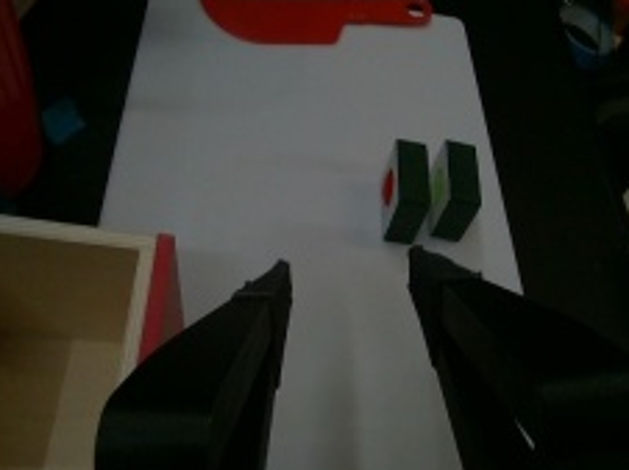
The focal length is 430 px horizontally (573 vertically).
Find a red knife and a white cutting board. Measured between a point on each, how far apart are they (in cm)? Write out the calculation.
Red knife: pixel (271, 20), depth ≈ 33.0 cm
White cutting board: pixel (254, 157), depth ≈ 27.9 cm
Offset across the image ≈ 8.3 cm
Depth offset = 33.0 − 27.9 = 5.1 cm
Distance = √(offset across the image² + depth offset²) = √(8.3² + 5.1²) = 9.7 cm
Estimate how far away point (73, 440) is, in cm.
19.3
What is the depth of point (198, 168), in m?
0.269
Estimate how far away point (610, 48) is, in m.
0.670
